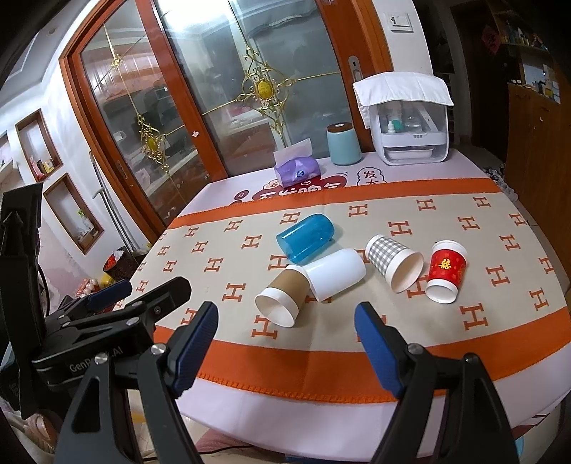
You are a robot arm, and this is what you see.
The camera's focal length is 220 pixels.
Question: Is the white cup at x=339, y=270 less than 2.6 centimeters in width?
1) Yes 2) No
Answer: 2

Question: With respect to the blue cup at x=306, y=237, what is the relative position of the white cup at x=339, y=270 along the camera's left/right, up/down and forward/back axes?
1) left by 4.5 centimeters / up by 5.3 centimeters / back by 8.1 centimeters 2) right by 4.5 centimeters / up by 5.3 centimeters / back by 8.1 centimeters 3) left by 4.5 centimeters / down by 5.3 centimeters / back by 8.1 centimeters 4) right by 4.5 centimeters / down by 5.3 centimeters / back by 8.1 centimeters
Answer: 4

